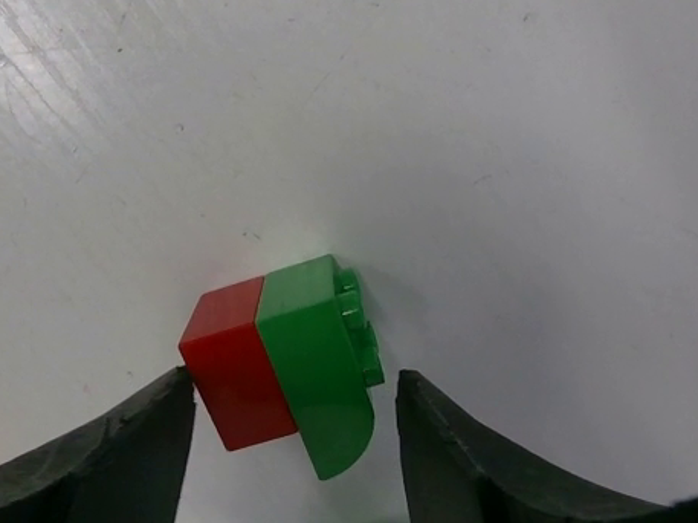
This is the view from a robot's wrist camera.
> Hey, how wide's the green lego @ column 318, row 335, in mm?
24 mm
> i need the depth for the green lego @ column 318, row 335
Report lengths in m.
0.133 m
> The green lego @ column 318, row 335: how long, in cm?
5.0 cm
